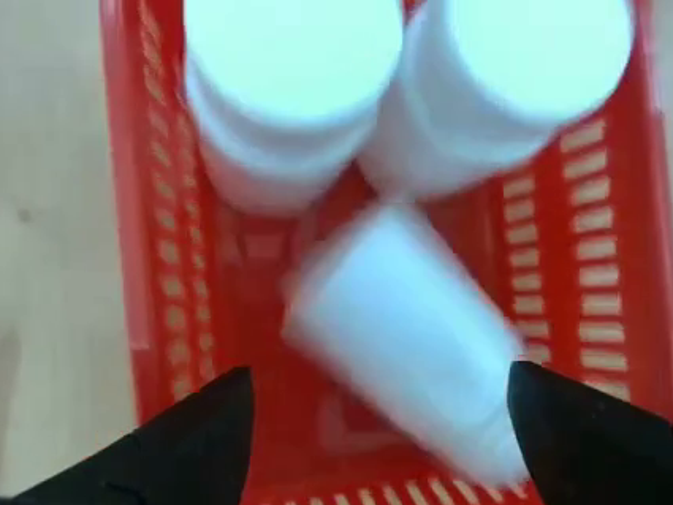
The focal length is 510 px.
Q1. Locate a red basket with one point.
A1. [162, 317]

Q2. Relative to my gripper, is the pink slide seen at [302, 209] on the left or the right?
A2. I can't spot any pink slide.

